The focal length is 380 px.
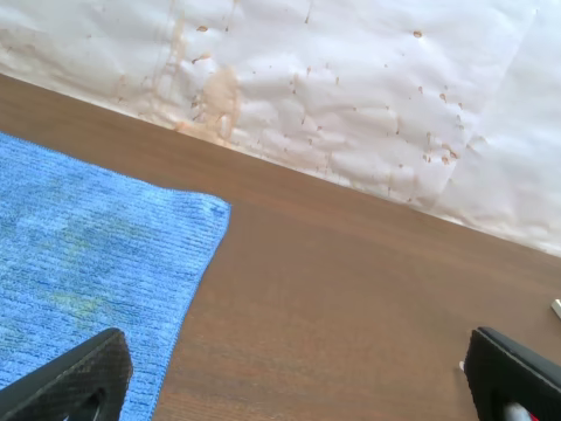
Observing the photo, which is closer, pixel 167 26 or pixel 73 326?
pixel 73 326

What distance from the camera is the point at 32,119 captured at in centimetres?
49.0

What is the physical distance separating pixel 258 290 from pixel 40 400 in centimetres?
29.1

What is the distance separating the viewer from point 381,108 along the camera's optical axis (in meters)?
0.57

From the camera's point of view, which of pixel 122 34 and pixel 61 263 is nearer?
pixel 61 263

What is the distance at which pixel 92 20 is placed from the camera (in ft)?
1.77

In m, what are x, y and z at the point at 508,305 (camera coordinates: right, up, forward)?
(0.290, -0.121, 0.471)

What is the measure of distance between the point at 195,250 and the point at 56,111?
32.9cm

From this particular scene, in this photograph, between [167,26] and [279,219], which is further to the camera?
[167,26]

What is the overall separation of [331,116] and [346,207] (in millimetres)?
142

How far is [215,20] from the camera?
1.741 ft

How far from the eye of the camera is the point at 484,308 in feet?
1.47

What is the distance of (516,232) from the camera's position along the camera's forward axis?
2.123 feet

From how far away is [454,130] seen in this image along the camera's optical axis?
1.888ft

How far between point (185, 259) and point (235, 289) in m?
0.06

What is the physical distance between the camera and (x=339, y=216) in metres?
0.53

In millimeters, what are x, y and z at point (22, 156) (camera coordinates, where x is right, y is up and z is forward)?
(-279, 59, 414)

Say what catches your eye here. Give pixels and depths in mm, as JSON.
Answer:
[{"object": "cloth", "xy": [40, 269], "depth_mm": 299}]
